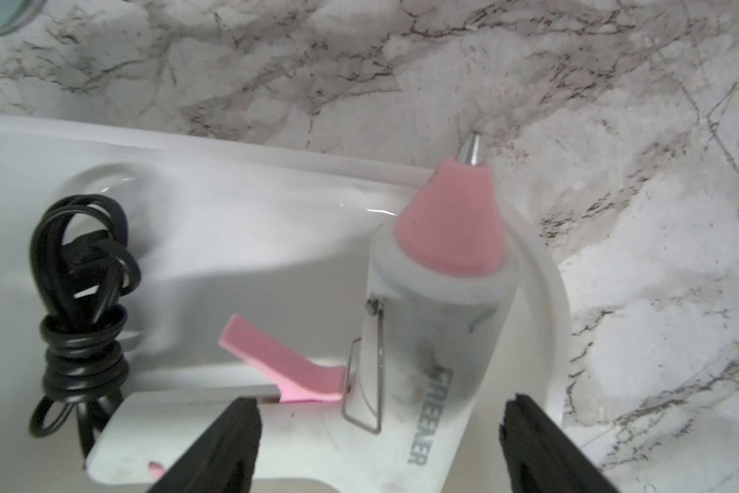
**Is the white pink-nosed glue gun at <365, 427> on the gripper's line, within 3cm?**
yes

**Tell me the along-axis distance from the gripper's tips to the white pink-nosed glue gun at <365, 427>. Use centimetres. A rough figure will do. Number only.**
1

